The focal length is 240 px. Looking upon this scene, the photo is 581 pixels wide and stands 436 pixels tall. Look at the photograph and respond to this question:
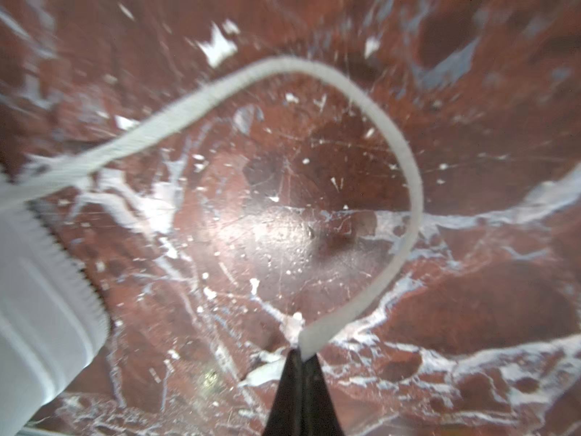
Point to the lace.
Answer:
(409,181)

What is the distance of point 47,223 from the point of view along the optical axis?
0.454 ft

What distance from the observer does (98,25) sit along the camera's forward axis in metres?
0.09

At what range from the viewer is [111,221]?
0.425ft

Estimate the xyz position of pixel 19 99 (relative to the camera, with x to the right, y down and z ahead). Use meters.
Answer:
(-0.115, -0.047, 0.109)

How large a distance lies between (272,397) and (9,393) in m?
0.14

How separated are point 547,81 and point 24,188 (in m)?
0.22

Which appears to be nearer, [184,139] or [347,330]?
[184,139]

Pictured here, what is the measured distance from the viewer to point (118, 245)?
136mm

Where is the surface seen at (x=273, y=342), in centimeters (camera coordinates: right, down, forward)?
(-1.0, 7.1, 14.9)

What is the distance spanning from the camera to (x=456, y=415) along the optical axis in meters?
0.15

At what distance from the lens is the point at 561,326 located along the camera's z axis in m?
0.11

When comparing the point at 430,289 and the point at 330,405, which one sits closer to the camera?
the point at 330,405

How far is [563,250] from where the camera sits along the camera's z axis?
9.5cm

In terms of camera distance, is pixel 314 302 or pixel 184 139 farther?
pixel 314 302

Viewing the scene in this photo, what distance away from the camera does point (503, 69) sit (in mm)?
75

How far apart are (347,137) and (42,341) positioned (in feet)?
0.57

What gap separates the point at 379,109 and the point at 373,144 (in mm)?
12
